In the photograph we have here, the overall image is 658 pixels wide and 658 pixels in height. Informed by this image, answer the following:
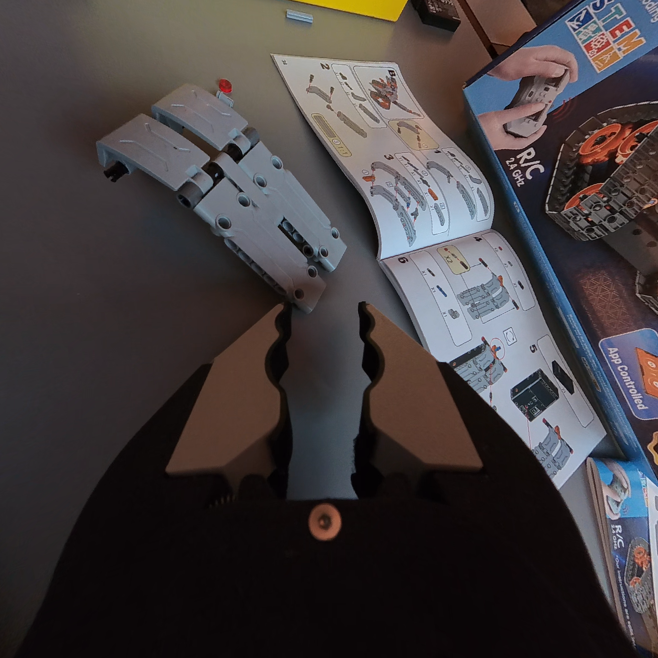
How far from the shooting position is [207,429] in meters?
0.072

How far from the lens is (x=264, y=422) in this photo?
0.073 m

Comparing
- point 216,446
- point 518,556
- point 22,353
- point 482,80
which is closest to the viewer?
point 518,556

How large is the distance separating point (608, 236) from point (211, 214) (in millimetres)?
237

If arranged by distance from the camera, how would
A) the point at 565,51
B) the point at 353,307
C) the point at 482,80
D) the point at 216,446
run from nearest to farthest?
the point at 216,446
the point at 353,307
the point at 565,51
the point at 482,80

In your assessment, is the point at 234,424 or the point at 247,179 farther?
the point at 247,179

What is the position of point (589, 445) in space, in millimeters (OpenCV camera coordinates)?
(188, 84, 201)

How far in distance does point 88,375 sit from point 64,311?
0.098 ft

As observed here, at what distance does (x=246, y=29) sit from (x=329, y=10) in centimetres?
9.9

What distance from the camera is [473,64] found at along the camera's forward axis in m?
0.314

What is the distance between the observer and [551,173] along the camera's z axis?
0.194 m

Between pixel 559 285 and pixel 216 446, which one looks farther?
pixel 559 285

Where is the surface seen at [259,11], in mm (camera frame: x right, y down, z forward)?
(-54, -248, 217)

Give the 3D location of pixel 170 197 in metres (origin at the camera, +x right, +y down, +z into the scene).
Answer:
(-0.085, -0.071, 0.150)

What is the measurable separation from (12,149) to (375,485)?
23.7 centimetres

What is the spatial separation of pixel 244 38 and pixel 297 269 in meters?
0.195

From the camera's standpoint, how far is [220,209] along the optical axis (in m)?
0.121

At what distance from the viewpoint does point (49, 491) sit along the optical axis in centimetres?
10.2

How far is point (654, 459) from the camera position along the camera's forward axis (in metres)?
0.168

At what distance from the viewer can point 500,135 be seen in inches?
8.28

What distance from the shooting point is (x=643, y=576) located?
18.2 centimetres

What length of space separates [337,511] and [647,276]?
234mm

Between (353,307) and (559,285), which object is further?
(559,285)
